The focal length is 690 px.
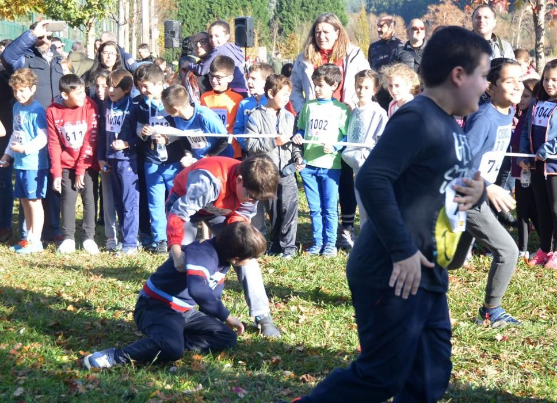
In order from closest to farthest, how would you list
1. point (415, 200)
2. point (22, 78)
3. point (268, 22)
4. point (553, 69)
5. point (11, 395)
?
1. point (415, 200)
2. point (11, 395)
3. point (553, 69)
4. point (22, 78)
5. point (268, 22)

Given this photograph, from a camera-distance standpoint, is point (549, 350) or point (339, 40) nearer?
point (549, 350)

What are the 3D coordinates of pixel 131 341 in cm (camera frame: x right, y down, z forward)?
(-111, 106, 525)

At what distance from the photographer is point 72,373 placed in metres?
4.49

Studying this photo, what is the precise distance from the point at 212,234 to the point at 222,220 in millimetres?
1261

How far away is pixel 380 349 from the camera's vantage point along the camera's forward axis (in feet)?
9.94

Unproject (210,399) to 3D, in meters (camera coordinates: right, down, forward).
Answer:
(-0.41, 1.21, 4.23)

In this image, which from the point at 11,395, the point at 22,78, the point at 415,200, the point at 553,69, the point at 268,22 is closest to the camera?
the point at 415,200

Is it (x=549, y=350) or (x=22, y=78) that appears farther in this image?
(x=22, y=78)

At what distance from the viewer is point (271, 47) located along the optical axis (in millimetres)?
55125

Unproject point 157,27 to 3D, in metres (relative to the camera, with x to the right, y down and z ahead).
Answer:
(-8.24, -11.90, 47.44)

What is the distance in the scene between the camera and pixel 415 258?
9.44 feet

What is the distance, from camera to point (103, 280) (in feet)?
22.4

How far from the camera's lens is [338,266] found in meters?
7.31

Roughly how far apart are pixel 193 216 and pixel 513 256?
2.45 m

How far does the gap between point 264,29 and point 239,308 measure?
58.1 m

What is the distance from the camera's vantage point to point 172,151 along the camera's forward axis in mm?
8070

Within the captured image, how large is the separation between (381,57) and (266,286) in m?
4.06

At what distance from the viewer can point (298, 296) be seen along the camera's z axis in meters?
6.29

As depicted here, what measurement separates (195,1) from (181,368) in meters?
67.7

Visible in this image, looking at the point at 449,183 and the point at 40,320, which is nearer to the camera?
the point at 449,183

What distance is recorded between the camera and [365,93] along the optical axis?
293 inches

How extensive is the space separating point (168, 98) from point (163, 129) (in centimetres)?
45
